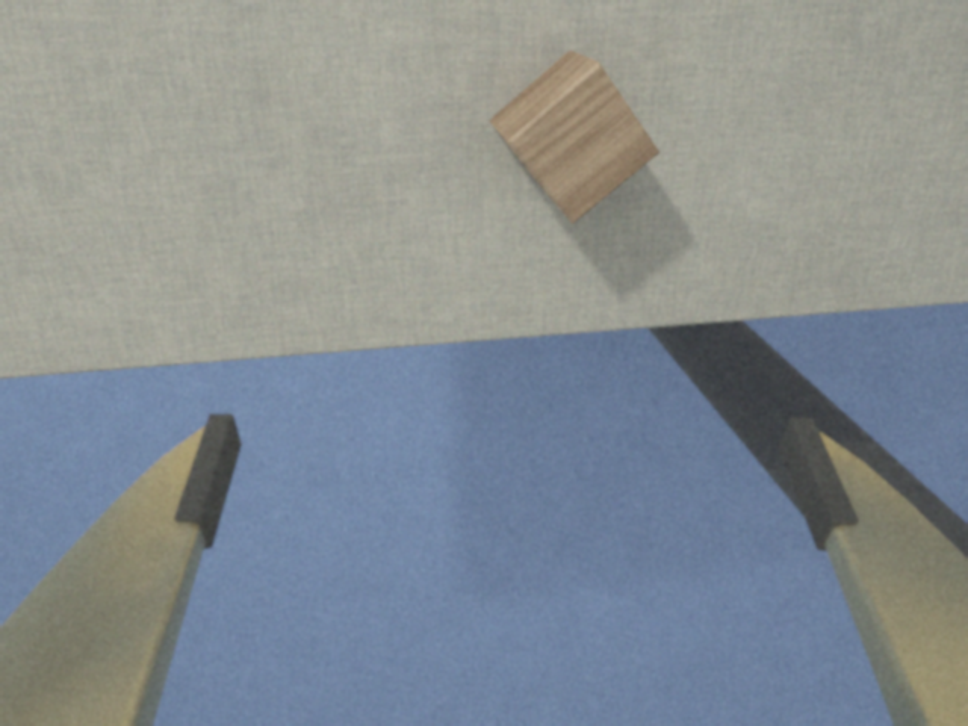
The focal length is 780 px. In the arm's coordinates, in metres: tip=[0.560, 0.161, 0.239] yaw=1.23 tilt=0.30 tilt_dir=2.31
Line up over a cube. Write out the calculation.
Cube: pixel (575, 133)
Going straight down, the gripper lands at: (416, 167)
Error right in the image ≈ 0.057 m
Error up in the image ≈ 0.022 m
Image right, in the arm's axes = (cos(yaw), sin(yaw)) = (cos(1.23), sin(1.23)) = (0.334, 0.942)
Image up, in the arm's axes = (-sin(yaw), cos(yaw)) = (-0.942, 0.334)
Move = error right * image right + error up * image up = 0.057 * (0.334, 0.942) + 0.022 * (-0.942, 0.334) = (-0.002, 0.061) m
New position = tip + move = (0.560, 0.161) + (-0.002, 0.061) = (0.558, 0.222) m
Length of the move = sqrt((-0.002)^2 + 0.061^2) = 0.061 m
Lined up before the move (within 0.02 m)? 0.061 >= 0.02, so no
